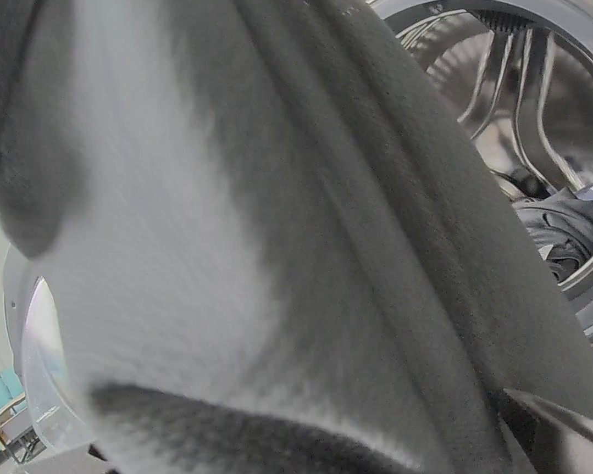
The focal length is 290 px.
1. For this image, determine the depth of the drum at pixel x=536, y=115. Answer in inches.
About 11.9 inches from the camera.
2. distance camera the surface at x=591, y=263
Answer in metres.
Its depth is about 0.171 metres.
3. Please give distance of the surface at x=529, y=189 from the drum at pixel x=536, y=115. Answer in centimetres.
Approximately 11.6 centimetres.
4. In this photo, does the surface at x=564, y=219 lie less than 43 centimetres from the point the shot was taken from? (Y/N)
Y
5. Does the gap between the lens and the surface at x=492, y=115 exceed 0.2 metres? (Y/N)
Y
